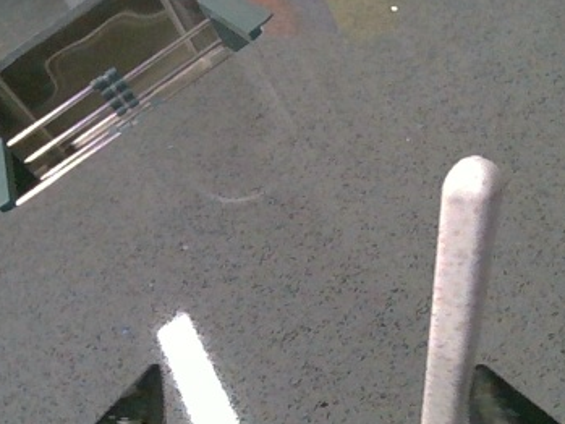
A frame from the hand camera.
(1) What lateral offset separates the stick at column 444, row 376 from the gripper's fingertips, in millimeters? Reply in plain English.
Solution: It's 19 mm to the right.
